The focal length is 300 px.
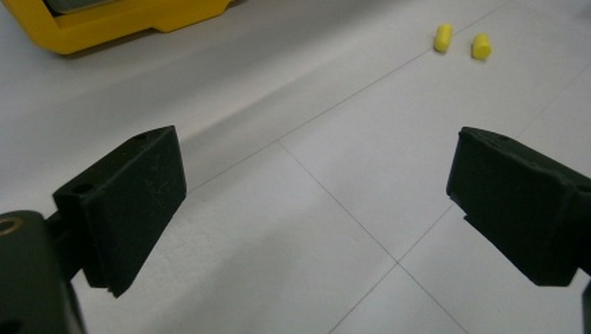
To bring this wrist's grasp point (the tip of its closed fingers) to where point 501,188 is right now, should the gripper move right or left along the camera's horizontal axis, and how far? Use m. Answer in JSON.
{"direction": "right", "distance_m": 0.046}

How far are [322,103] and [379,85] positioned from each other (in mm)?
47

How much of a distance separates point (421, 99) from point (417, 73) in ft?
0.094

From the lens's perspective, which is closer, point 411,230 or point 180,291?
point 180,291

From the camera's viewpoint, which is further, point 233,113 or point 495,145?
point 233,113

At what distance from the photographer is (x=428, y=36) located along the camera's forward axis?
25.5 centimetres

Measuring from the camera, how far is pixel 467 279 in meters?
0.142

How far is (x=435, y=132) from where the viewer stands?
19.3 cm

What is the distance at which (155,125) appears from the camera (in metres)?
0.175

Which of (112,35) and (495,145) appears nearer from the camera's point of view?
(495,145)

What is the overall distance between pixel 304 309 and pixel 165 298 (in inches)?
2.28

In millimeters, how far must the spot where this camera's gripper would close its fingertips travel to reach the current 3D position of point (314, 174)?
60

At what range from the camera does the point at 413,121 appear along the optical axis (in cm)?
19.7

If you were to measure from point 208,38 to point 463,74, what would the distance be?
0.196 meters

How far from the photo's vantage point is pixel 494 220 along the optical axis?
7.6 centimetres

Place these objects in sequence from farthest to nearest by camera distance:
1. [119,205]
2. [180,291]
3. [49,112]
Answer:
[49,112] > [180,291] > [119,205]

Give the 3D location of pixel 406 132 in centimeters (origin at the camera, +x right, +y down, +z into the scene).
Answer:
(7.0, -2.2, 19.1)

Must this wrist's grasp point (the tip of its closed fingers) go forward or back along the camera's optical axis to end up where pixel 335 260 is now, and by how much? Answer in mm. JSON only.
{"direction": "forward", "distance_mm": 32}

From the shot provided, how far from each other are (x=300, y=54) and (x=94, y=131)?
0.473 feet

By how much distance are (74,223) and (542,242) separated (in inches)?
3.87

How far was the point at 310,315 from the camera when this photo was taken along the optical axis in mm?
126

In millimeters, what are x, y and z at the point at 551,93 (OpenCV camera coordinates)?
(193, -56, 227)

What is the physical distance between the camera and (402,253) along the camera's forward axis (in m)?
0.145

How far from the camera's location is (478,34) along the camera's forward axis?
0.818 ft

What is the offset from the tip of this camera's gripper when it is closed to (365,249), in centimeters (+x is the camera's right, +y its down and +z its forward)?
(2.9, 4.4, 3.7)

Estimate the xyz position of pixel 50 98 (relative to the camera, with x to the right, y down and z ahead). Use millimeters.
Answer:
(-147, -42, 180)

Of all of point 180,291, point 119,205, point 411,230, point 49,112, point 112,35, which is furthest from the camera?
point 112,35
